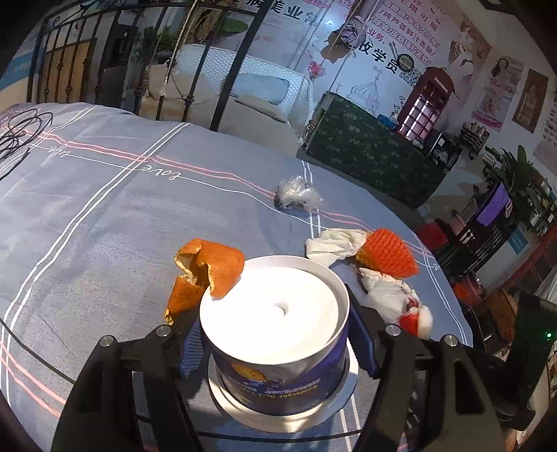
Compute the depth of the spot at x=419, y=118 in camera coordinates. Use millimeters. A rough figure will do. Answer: 2140
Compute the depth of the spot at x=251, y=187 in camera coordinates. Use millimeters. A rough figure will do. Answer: 339
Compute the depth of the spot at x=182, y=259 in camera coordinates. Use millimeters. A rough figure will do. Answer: 106
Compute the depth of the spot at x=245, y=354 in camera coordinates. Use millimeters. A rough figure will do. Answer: 69
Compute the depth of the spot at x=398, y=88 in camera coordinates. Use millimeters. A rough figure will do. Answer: 1953
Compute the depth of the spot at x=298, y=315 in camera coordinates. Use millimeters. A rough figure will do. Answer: 85
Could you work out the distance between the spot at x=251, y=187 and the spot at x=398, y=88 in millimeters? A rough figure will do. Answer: 2874
